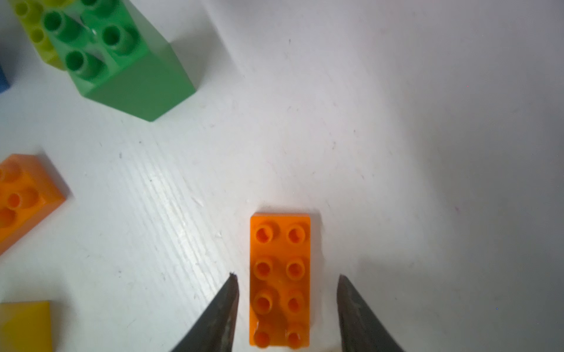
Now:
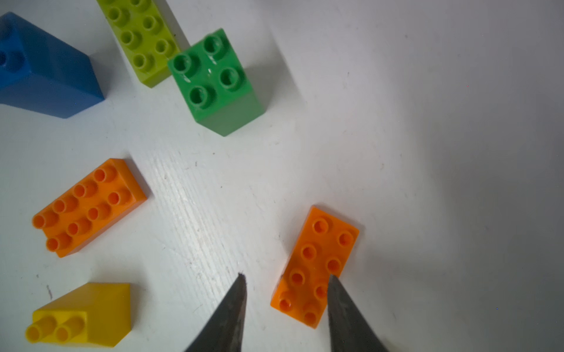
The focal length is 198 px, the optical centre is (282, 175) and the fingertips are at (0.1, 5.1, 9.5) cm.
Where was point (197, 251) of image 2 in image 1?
[127, 258]
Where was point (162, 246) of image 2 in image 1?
[86, 254]
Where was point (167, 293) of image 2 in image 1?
[94, 309]
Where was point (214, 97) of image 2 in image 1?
[102, 64]
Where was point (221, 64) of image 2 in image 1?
[106, 22]
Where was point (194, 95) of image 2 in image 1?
[73, 61]
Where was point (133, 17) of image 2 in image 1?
out of view
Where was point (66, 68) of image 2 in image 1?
out of view
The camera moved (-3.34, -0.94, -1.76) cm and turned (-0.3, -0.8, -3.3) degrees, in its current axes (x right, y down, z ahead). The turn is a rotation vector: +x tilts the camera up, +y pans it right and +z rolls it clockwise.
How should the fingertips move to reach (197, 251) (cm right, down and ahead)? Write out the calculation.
Match in image 1: (127, 258)
Lens distortion: small
With the camera's turn undone = (127, 258) rotated by (0.3, 0.8, 3.3) degrees = (127, 247)
Disparity in x = 127 - 197 = -70 px
Pixels from centre = 127 - 282 = -155 px
Depth = (focal length * move right - pixels from centre * move ahead) / disparity = (198 * (-3.34) - (-155) * (-1.76)) / (-70) = (-661.32 - 272.8) / (-70) = -934.12 / (-70) = 13.3 cm
Right of the camera: about -5.7 cm
Down from the camera: about 4.8 cm
From the fingertips = (right, down, depth) - fingertips = (-5.7, 4.8, 13.3) - (0.1, 5.1, 9.5) = (-5.8, -0.3, 3.8) cm
Between the fingers? no
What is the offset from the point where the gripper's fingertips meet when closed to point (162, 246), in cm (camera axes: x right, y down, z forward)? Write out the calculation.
Match in image 1: (86, 254)
Lens distortion: small
With the camera's turn undone = (86, 254) rotated by (0.3, 0.8, 3.3) degrees = (88, 241)
Disparity in x = 88 - 162 = -74 px
Pixels from centre = 88 - 282 = -194 px
Depth = (focal length * move right - pixels from centre * move ahead) / disparity = (198 * (-3.34) - (-194) * (-1.76)) / (-74) = (-661.32 - 341.44) / (-74) = -1002.76 / (-74) = 13.6 cm
Right of the camera: about -8.3 cm
Down from the camera: about 4.5 cm
From the fingertips = (right, down, depth) - fingertips = (-8.3, 4.5, 13.6) - (0.1, 5.1, 9.5) = (-8.4, -0.6, 4.1) cm
Between the fingers? no
